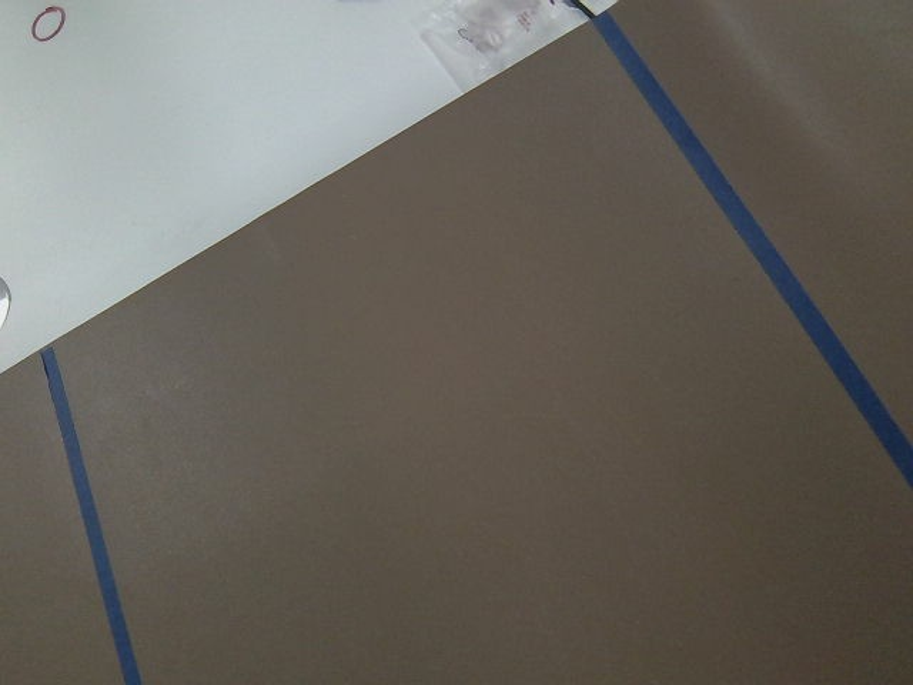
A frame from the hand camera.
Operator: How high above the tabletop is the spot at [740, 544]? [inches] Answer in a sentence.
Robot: It's 0.0 inches up.
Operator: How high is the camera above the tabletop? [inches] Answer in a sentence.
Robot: It's 13.3 inches up.
